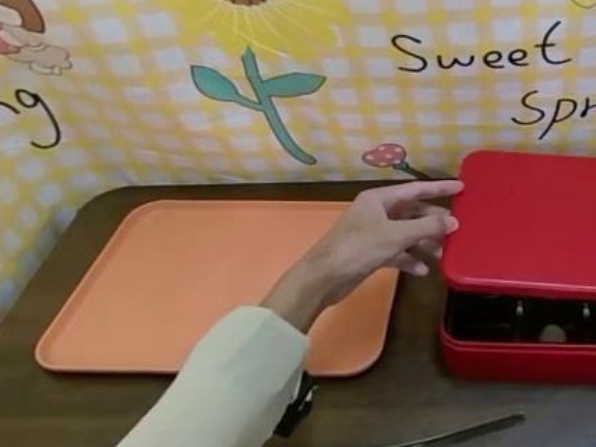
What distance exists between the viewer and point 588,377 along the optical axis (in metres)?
0.544

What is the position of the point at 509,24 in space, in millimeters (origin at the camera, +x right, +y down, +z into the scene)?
(174, -188, 551)

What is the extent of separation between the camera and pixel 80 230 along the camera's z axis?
33.28 inches

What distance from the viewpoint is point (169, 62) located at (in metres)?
0.684

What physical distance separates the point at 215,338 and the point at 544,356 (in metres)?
0.253

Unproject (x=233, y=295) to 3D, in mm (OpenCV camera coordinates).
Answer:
(-50, 67, 655)

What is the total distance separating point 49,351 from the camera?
708 millimetres

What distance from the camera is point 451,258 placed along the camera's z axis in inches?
20.72

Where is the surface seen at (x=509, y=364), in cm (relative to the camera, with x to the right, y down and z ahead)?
(16.7, 12.9, 55.3)

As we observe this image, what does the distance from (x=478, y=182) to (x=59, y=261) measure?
0.448 metres

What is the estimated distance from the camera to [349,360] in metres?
0.627

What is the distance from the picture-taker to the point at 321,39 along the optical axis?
60.7cm

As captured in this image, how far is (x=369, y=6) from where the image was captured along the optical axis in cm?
55.8

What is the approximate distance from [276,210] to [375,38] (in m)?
0.221

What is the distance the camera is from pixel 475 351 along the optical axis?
1.807 ft
